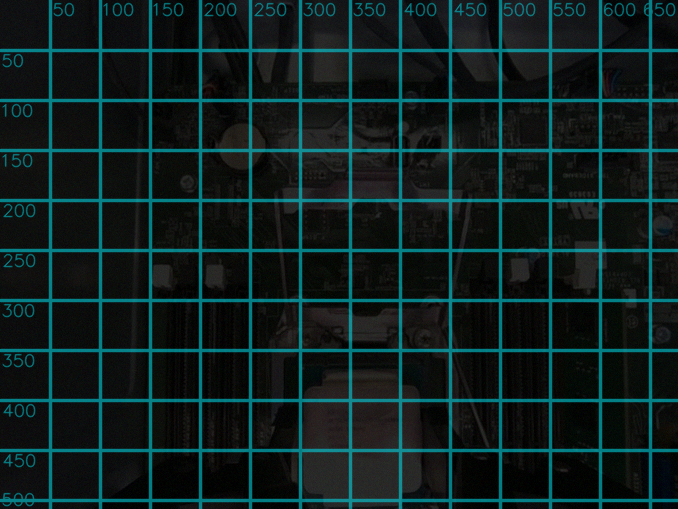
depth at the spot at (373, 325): 170 mm
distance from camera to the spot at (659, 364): 170 mm
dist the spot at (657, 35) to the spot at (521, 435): 175 mm
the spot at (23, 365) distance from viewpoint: 111 mm
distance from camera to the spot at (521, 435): 167 mm
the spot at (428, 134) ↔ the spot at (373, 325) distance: 83 mm
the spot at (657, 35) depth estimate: 175 mm
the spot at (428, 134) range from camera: 177 mm
